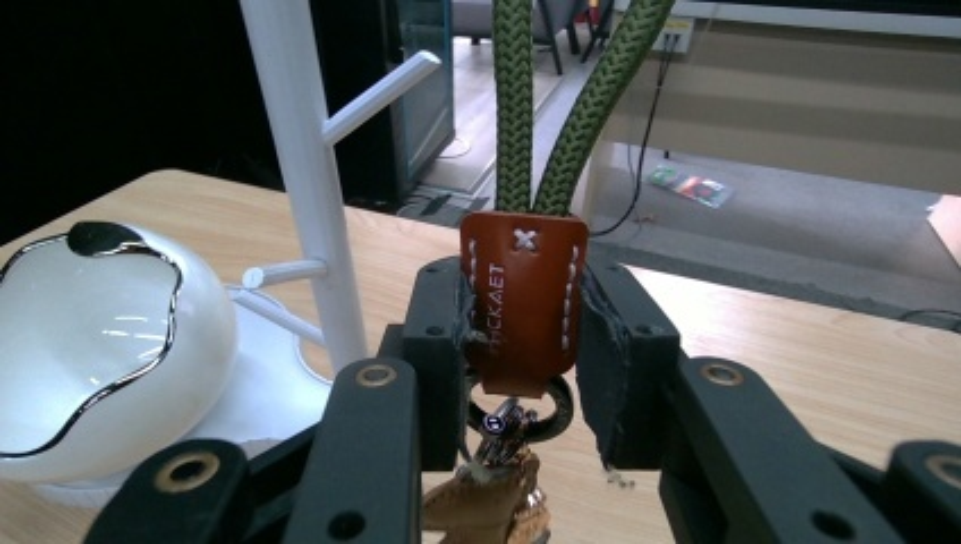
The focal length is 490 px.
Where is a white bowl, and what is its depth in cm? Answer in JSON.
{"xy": [118, 320], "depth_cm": 29.0}
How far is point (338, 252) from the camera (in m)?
0.200
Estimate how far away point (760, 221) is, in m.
1.668
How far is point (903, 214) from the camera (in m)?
1.718
